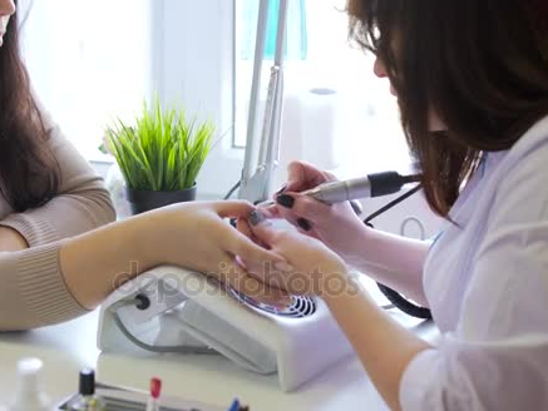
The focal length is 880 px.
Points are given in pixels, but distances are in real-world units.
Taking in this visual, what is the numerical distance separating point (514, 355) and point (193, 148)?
86cm

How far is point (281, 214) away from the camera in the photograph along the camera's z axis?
1067 millimetres

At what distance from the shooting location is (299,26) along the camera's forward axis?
1624 millimetres

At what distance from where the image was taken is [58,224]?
120cm

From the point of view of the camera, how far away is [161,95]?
180 centimetres

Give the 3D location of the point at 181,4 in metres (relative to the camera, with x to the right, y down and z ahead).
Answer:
(-0.19, -0.40, 1.74)

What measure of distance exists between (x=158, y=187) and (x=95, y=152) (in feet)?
1.64

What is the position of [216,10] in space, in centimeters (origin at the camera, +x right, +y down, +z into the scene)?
(-11, -39, 173)

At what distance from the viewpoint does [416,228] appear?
4.61 ft

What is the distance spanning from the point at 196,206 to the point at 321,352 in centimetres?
21

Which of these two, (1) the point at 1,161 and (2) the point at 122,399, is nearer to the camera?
(2) the point at 122,399

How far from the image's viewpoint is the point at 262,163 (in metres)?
1.30

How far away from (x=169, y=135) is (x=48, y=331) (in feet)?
1.69

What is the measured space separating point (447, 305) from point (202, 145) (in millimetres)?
696

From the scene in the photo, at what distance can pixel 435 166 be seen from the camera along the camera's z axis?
35.7 inches

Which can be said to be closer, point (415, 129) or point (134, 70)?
point (415, 129)

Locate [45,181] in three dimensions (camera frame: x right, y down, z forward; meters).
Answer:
(-0.33, -0.04, 1.27)

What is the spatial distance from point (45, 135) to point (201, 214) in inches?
18.0

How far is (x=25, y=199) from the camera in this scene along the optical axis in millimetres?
1259

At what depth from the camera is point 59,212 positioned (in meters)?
1.22

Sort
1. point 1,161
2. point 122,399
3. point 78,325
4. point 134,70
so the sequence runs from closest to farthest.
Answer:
point 122,399, point 78,325, point 1,161, point 134,70

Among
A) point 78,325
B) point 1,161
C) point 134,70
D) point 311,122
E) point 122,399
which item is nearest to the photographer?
point 122,399

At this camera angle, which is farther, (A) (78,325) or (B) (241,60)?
(B) (241,60)
